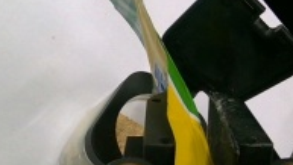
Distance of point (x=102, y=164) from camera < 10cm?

No.

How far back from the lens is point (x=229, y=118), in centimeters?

I'd say 9.1cm.

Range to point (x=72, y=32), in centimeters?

Estimated at 31.0cm.

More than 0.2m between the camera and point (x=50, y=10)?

Yes.

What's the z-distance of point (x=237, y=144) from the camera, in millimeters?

Roughly 78mm from the viewpoint.

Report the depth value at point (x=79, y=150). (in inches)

I'd say 8.3in.

